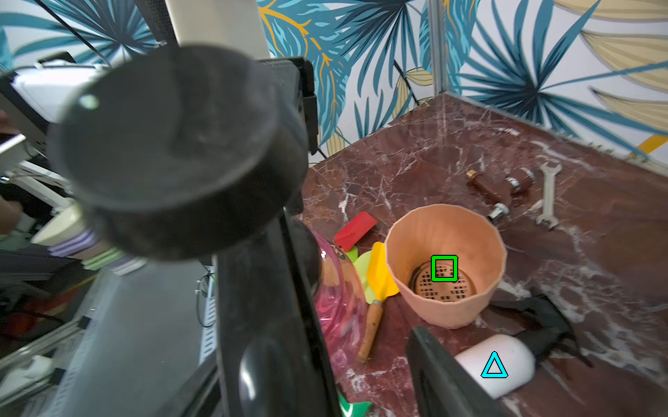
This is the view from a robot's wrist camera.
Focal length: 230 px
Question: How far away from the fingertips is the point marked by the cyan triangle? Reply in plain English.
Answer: The distance from the fingertips to the point marked by the cyan triangle is 281 mm.

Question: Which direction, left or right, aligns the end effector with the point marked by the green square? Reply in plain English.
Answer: Measured against the claw, the point marked by the green square lies right.

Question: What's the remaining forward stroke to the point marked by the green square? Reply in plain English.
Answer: The along-axis distance from the fingertips to the point marked by the green square works out to 236 mm.

